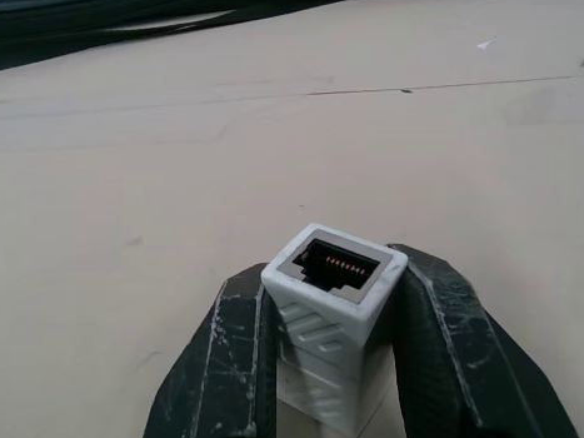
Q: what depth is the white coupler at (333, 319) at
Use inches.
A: 3.0 inches
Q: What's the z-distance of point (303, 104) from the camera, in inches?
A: 7.4 inches
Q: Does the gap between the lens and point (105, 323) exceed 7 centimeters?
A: Yes
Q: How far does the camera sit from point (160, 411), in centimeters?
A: 6.1 centimeters
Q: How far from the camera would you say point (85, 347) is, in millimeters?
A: 105 millimeters
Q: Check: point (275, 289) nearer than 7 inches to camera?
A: Yes
